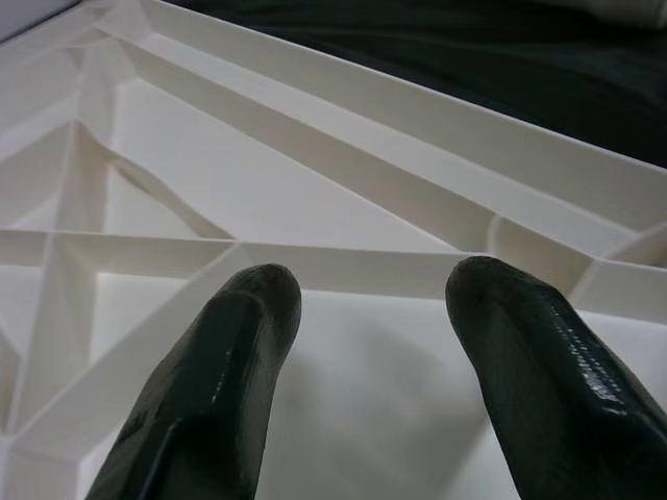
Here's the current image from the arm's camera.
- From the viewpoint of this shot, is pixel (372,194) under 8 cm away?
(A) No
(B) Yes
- (A)
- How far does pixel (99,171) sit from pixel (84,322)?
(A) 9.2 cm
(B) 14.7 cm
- (A)
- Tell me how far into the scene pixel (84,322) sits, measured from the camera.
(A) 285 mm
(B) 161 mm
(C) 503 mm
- (B)
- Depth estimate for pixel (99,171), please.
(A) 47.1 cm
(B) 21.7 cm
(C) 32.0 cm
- (B)
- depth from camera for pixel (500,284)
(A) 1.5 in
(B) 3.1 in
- (B)
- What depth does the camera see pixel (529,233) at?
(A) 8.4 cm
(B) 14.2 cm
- (B)
